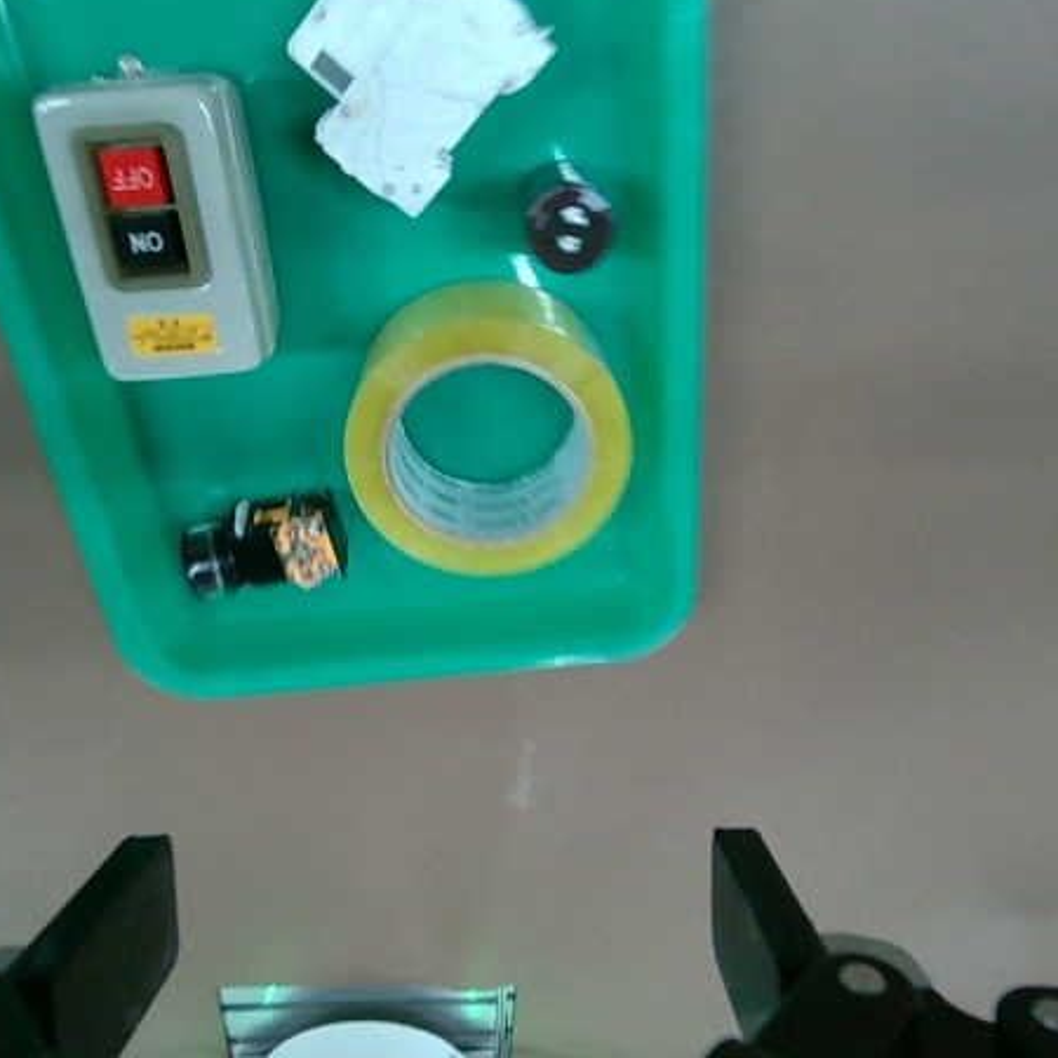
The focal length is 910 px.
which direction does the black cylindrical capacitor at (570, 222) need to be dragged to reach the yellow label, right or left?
left
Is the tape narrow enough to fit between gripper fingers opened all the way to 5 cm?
nope
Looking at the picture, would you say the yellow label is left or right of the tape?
left
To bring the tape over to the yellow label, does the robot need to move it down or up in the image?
up
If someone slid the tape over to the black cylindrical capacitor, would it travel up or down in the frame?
up
